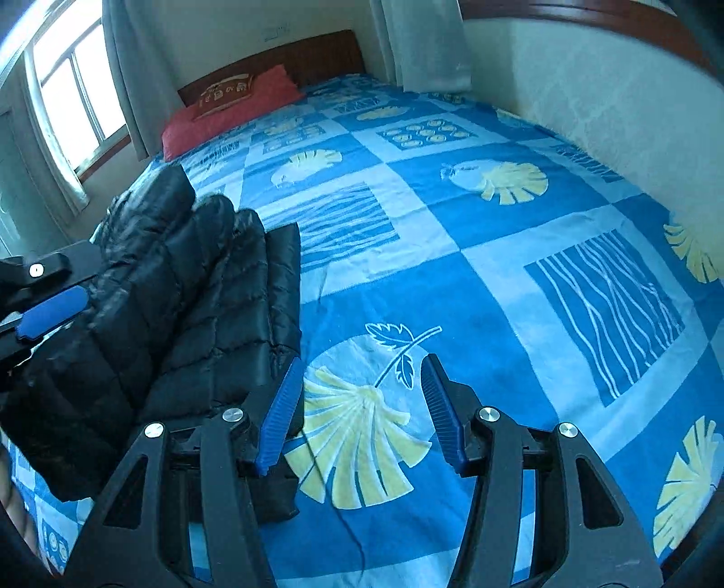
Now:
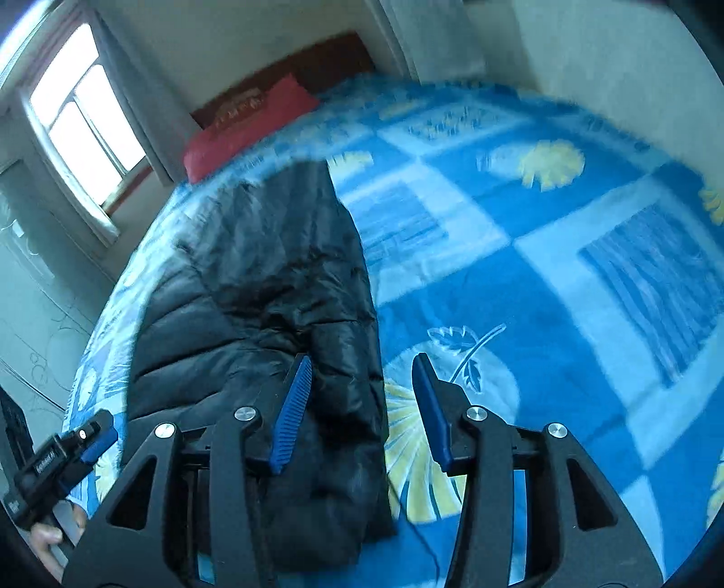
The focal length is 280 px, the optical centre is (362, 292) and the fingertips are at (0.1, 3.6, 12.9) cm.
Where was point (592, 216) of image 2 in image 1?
[546, 236]
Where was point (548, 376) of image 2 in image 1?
[482, 378]
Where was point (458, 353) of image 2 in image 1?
[392, 348]
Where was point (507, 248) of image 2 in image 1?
[454, 255]
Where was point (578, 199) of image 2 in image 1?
[535, 218]
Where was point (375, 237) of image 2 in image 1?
[329, 232]
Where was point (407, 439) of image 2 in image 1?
[337, 427]
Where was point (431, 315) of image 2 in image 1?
[371, 310]
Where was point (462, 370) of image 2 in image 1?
[395, 365]
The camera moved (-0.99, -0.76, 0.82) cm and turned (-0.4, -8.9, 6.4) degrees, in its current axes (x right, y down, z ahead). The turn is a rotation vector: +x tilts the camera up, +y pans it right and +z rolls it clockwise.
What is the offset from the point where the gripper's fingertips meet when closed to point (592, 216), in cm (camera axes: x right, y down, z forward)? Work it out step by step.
Match in image 1: (546, 236)
Lens distortion: too large to triangulate
Depth by eye ≈ 19.1 cm
Right of the camera ≈ 21.7 cm
Down from the camera ≈ -7.2 cm
Offset = (right, down, depth) - fingertips = (21.7, -7.2, 19.1) - (0.1, 3.6, 12.9) = (21.6, -10.8, 6.2) cm
Is that point where the fingertips would close? no
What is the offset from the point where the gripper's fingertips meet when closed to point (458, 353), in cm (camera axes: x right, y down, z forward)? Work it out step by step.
Match in image 1: (392, 348)
Lens distortion: too large to triangulate
Depth by eye ≈ 18.1 cm
Right of the camera ≈ 6.5 cm
Down from the camera ≈ 4.2 cm
Offset = (right, down, depth) - fingertips = (6.5, 4.2, 18.1) - (0.1, 3.6, 12.9) = (6.4, 0.6, 5.2) cm
Is that point where the fingertips would close? no
